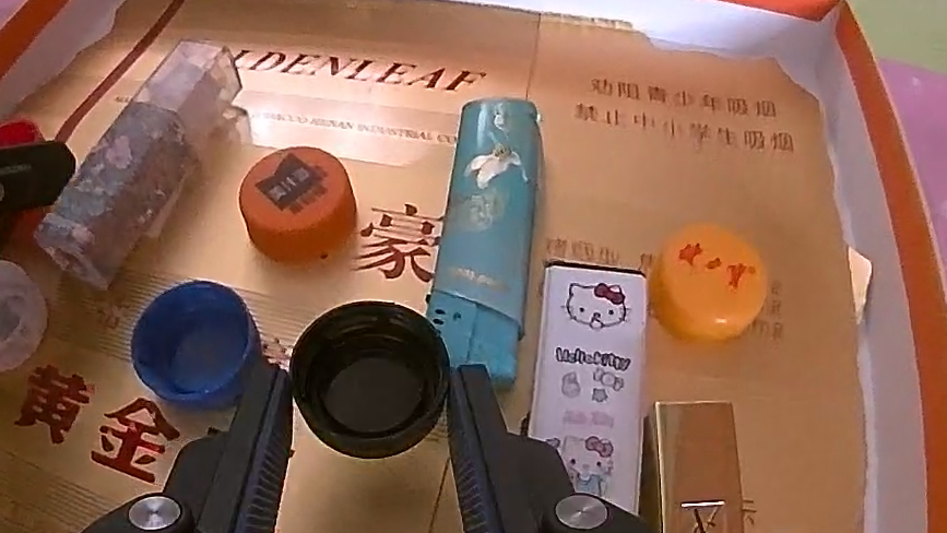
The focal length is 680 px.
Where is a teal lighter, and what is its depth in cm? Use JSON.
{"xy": [486, 227], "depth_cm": 16.1}
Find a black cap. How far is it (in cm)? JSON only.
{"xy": [371, 377], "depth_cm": 13.1}
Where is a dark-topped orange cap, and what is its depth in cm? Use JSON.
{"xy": [297, 202], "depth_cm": 17.0}
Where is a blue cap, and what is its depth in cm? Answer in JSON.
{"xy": [193, 342], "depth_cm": 15.4}
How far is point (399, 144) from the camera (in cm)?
19.7
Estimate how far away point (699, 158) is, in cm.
18.4
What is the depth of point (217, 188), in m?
0.194
